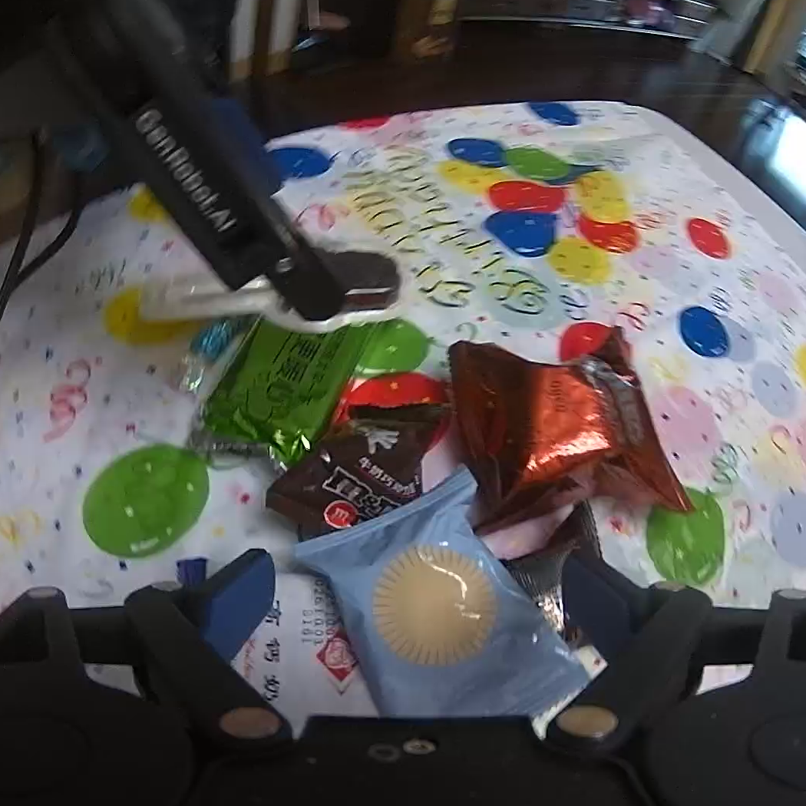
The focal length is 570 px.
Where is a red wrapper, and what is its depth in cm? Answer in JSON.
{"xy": [549, 434], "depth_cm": 19.6}
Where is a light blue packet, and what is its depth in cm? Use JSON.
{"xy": [447, 639], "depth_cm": 16.0}
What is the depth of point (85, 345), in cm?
22.3
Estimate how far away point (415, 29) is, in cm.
181.0
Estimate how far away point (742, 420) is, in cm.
28.5
